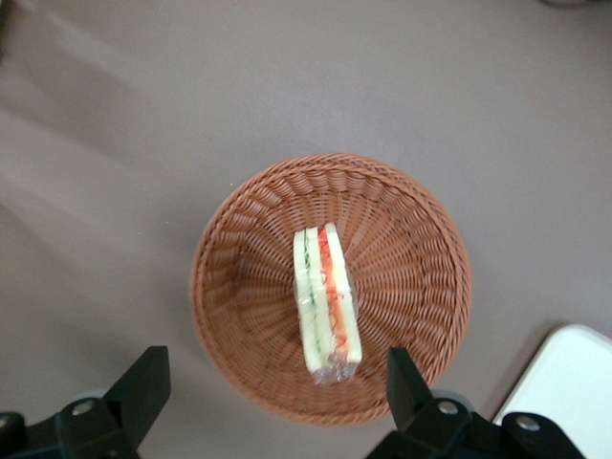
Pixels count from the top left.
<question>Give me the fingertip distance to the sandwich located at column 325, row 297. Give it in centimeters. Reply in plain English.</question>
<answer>19 cm, roughly.</answer>
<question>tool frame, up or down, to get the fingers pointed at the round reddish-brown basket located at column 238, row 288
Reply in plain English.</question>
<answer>Move down.</answer>
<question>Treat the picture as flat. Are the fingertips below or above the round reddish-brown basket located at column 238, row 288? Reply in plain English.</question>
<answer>In the picture, the fingertips are below the round reddish-brown basket located at column 238, row 288.</answer>
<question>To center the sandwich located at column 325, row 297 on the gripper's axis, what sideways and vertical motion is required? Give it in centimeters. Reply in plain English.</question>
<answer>The sideways and vertical offset from the gripper's axis to the sandwich located at column 325, row 297 is 3 cm to the right and 4 cm down.</answer>
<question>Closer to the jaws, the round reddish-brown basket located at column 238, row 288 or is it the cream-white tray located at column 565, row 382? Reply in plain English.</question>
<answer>It's the round reddish-brown basket that's closer.</answer>
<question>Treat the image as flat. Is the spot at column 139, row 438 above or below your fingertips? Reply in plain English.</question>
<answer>The spot at column 139, row 438 appears below the fingertips in the image.</answer>
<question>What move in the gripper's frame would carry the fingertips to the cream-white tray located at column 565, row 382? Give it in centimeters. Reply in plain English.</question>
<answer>It's 33 cm to the right, 17 cm down and 26 cm forward in the gripper's frame.</answer>
